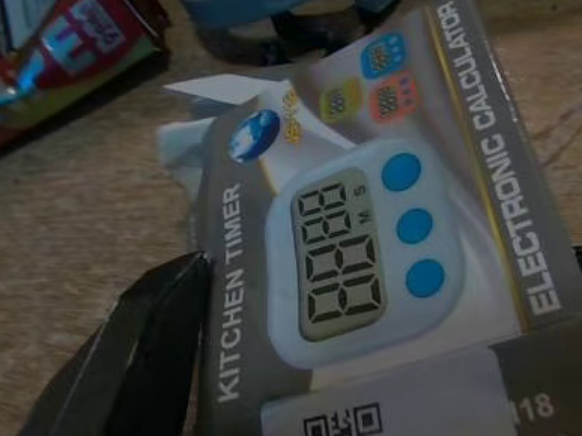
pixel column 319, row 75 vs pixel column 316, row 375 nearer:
Pixel column 316, row 375.
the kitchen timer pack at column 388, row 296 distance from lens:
0.097 m.
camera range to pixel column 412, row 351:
0.090 m.
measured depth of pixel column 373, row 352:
0.093 m.
